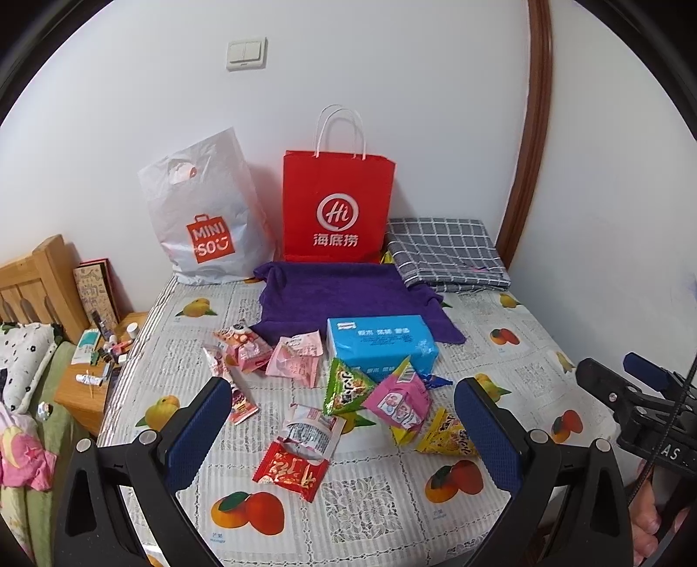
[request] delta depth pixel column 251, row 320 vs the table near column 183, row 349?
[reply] around 7.9 cm
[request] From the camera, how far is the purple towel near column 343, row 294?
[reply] around 56.0 cm
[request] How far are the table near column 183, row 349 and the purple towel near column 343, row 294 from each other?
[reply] around 33.5 cm
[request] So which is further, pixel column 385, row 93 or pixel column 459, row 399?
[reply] pixel column 385, row 93
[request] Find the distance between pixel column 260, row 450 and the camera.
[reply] around 27.8 cm
